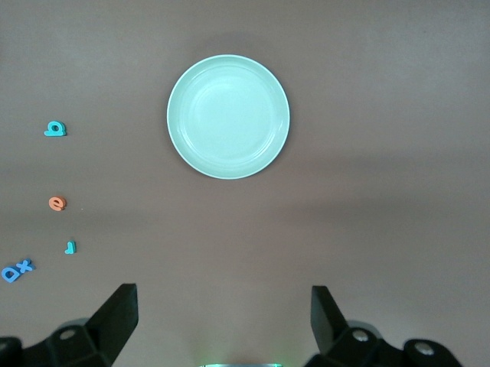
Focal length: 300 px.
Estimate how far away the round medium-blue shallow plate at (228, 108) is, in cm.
47.9
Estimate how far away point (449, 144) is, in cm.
52.0
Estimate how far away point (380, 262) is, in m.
0.58
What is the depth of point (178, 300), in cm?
60.4
